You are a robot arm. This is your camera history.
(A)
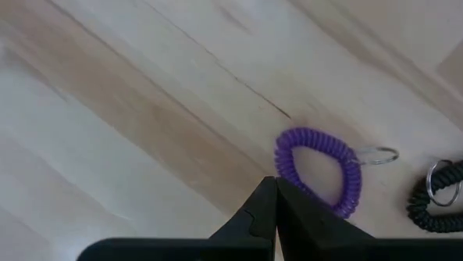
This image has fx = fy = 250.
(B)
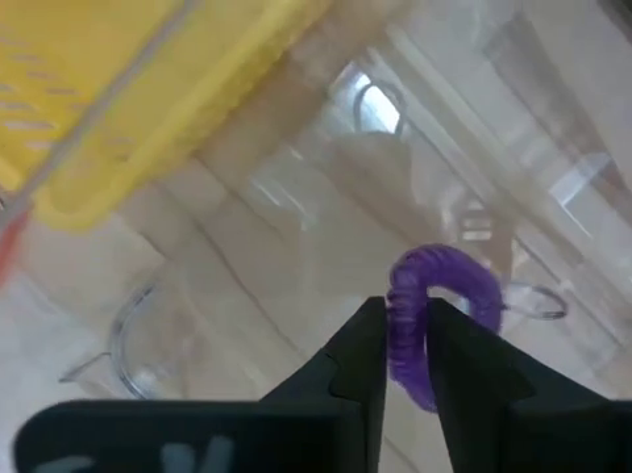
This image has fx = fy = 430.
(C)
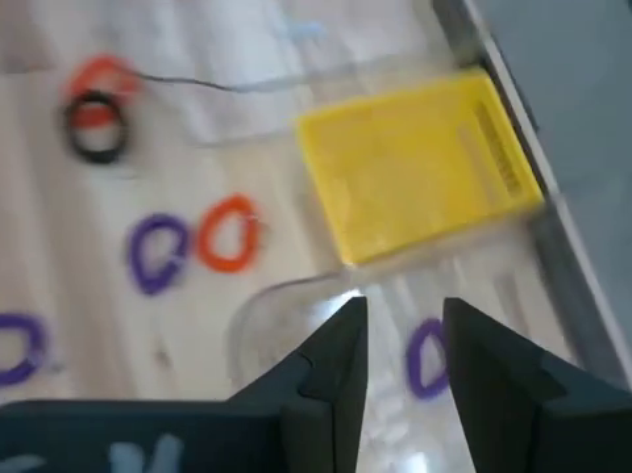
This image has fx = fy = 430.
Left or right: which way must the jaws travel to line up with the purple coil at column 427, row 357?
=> right
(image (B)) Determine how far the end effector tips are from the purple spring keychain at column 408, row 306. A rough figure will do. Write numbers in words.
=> three millimetres
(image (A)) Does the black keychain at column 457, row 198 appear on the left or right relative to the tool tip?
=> right
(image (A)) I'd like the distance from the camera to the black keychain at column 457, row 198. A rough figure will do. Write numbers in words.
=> one hundred thirty-nine millimetres
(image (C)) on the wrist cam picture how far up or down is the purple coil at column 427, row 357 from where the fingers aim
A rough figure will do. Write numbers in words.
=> down by one hundred forty-two millimetres
